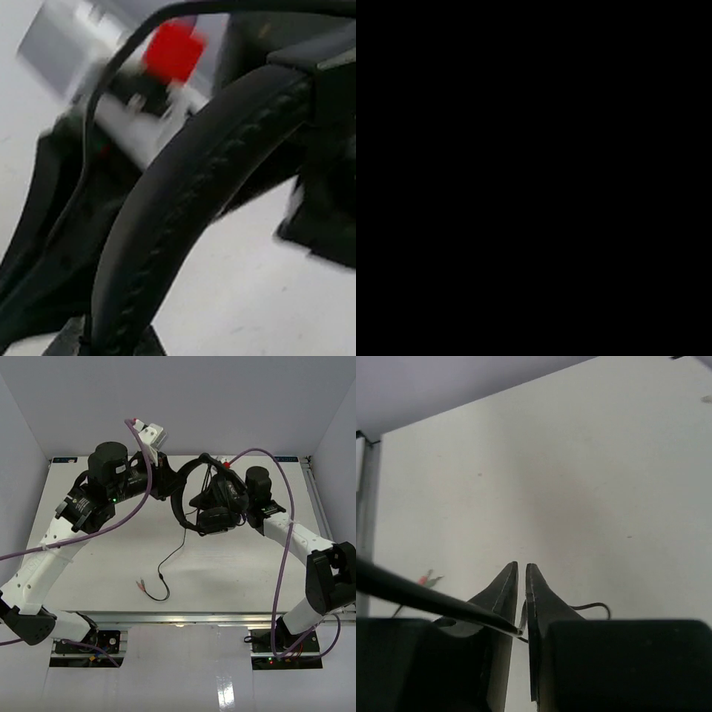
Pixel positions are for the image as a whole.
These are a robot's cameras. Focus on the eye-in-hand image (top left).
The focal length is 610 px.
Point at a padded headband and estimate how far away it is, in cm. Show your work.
Pixel: (178, 192)
Opposite edges: (93, 319), (284, 68)
Apparent span = √((284 − 93)² + (319 − 68)²) = 315 px
Actual span ≈ 6.0 cm
Depth = focal length × actual span ÷ apparent span = 610 × 6.0 ÷ 315 = 11.6 cm
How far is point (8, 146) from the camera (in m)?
0.68
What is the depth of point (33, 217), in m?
0.30
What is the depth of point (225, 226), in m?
0.71
